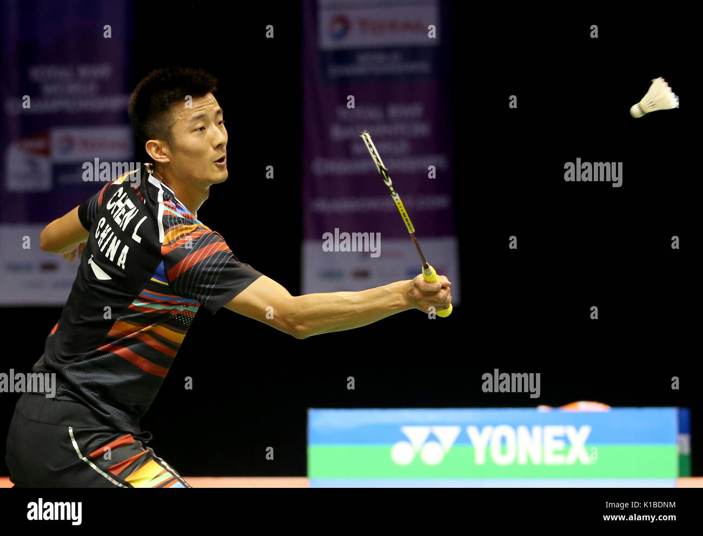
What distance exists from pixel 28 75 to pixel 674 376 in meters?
4.24

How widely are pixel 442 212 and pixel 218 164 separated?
4109 millimetres

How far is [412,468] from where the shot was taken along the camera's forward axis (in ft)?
28.5

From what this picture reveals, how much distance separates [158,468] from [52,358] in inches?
18.1

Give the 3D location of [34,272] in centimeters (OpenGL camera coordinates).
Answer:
(-186, -3, -934)

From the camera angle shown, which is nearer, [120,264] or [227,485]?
[120,264]

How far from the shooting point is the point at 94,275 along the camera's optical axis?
4.52 metres

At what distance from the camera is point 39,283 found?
30.7 feet

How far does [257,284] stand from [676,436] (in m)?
4.86

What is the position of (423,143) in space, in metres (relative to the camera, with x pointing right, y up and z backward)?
(0.41, 0.71, -9.12)

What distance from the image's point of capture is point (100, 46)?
30.9 ft

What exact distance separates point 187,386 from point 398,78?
230 centimetres

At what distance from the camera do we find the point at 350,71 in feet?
30.2

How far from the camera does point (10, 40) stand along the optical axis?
9.45 meters

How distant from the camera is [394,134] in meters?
9.16

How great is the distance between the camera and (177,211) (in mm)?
4570

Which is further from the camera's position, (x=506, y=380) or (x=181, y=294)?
(x=506, y=380)

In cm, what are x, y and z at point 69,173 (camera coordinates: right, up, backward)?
(-166, 55, -937)

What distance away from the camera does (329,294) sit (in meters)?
4.46

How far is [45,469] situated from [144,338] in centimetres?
45

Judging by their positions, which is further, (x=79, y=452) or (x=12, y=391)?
(x=12, y=391)
